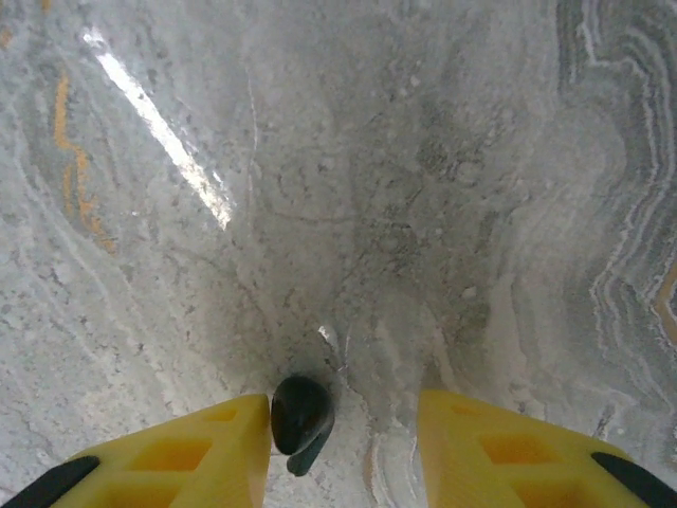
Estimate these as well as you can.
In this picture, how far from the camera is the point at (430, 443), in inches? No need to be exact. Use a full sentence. The depth at the point at (430, 443) is 3 inches.
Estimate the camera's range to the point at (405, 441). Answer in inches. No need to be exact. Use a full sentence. The distance between the camera and the point at (405, 441) comes out to 4 inches.
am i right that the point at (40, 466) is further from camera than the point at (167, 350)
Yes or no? yes
